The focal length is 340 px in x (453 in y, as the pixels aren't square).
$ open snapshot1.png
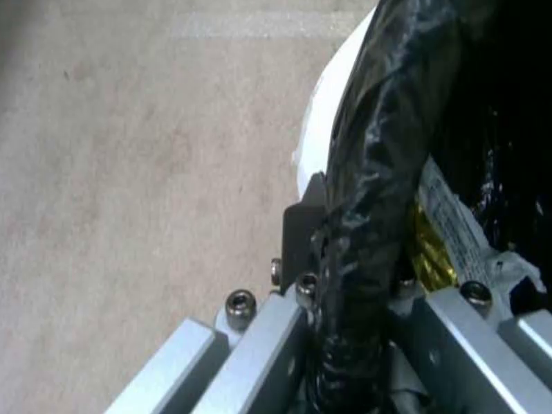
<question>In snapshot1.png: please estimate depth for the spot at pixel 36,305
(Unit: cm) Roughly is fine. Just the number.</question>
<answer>49</answer>
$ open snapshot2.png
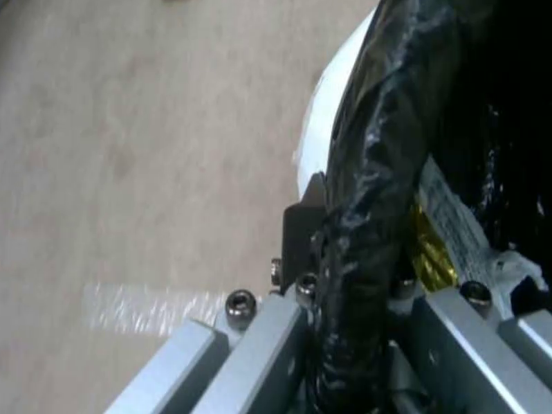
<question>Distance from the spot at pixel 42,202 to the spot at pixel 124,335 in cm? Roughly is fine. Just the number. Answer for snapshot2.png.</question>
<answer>24</answer>
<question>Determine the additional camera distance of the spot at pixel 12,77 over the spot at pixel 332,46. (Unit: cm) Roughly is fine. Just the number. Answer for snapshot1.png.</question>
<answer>8</answer>
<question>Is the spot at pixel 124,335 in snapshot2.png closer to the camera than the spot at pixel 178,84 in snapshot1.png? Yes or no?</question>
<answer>yes</answer>
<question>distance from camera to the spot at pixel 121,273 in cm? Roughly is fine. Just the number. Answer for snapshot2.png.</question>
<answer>49</answer>
